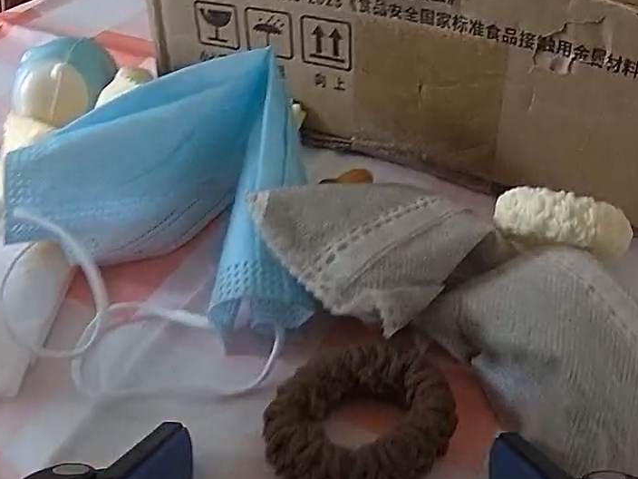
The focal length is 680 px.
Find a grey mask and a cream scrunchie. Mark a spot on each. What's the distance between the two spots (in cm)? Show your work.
Grey mask: pixel (509, 306), depth ≈ 16.9 cm
Cream scrunchie: pixel (561, 220), depth ≈ 18.6 cm
Difference in the image plane ≈ 3.1 cm
Depth difference = 18.6 - 16.9 = 1.7 cm
Distance = √(difference in the image plane² + depth difference²) = √(3.1² + 1.7²) = 3.5 cm
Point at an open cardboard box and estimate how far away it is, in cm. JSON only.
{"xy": [546, 70], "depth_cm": 20.1}
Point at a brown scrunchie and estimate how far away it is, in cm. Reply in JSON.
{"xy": [360, 419], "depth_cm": 17.0}
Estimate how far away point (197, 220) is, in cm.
20.6
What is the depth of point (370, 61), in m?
0.23
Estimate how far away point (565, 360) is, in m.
0.15
